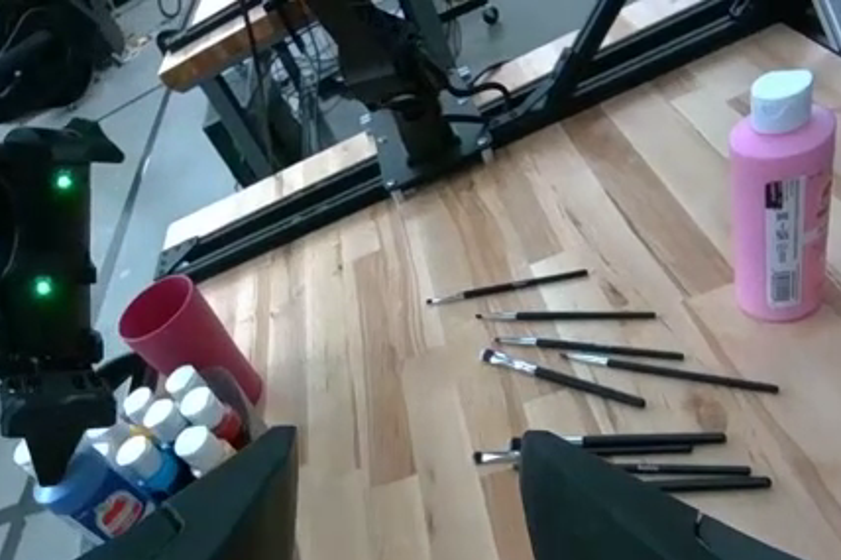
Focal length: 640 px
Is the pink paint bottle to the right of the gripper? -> yep
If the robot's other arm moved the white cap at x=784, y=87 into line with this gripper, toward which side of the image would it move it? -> left
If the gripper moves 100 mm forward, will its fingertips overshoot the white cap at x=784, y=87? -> nope
